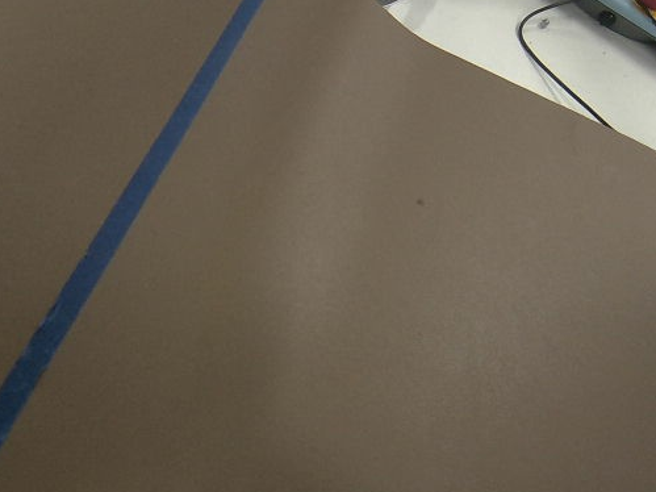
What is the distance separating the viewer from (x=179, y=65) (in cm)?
30.1

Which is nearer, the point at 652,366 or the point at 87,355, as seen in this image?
the point at 87,355

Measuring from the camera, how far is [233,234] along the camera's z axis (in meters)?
0.262

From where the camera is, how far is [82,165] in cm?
25.6

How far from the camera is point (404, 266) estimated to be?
0.281 metres

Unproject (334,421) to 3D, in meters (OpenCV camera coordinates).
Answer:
(0.003, 0.068, 0.233)

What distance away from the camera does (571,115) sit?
0.376m

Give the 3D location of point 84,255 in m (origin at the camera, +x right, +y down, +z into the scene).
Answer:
(-0.095, 0.004, 0.236)

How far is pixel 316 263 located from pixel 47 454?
0.420 feet

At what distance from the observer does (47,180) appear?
248 mm

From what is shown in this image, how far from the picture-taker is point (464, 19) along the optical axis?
0.577 meters

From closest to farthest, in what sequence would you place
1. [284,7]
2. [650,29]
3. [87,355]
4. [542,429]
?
[87,355], [542,429], [284,7], [650,29]

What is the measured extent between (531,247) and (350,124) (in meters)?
0.111

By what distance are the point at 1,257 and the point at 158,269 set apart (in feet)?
0.188

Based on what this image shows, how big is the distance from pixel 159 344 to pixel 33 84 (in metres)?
0.134

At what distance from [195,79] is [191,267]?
0.104m

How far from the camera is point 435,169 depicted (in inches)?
12.55

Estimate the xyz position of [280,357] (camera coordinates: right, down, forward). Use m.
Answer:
(-0.019, 0.044, 0.240)

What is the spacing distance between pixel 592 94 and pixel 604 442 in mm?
405

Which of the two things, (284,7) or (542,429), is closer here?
(542,429)

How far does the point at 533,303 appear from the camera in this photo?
29.3 cm

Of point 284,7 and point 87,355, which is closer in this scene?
point 87,355

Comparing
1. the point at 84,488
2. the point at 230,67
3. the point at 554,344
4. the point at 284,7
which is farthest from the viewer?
the point at 284,7
